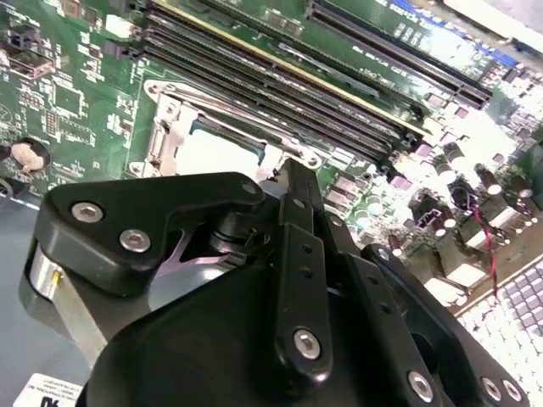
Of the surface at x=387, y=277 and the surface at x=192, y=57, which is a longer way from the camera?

The surface at x=192, y=57.

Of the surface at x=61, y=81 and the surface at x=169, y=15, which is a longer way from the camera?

The surface at x=61, y=81.

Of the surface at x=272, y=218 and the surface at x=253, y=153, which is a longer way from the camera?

The surface at x=253, y=153.

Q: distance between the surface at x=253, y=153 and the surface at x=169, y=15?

8 centimeters.

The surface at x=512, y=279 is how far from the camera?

18 centimeters.

